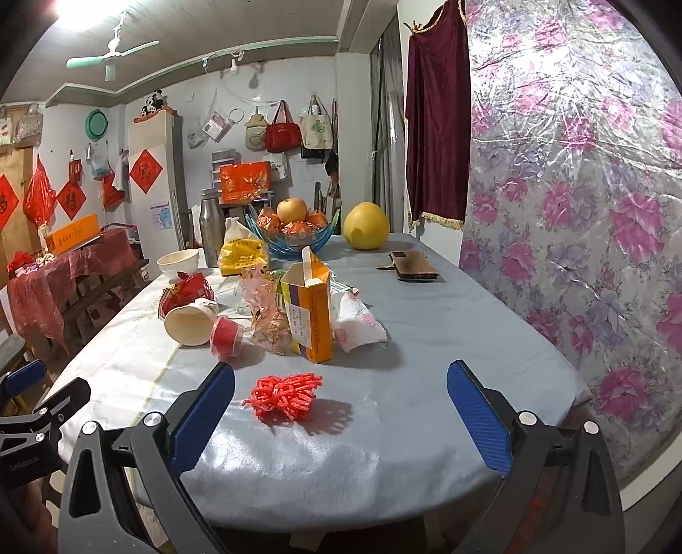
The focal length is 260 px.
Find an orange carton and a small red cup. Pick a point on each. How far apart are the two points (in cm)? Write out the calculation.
Orange carton: at (313, 315), depth: about 28.4 cm
Small red cup: at (225, 336), depth: about 30.0 cm
Gap in the image plane: about 11.7 cm
Depth gap = 30.0 - 28.4 = 1.6 cm
Total distance = sqrt(gap in the image plane^2 + depth gap^2) = sqrt(11.7^2 + 1.6^2) = 11.8 cm
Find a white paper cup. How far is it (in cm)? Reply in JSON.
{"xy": [189, 321], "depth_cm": 33.0}
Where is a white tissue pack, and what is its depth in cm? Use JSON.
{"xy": [356, 321], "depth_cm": 34.1}
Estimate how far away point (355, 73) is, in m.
1.85
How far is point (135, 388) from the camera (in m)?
0.24
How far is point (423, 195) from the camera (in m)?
1.14
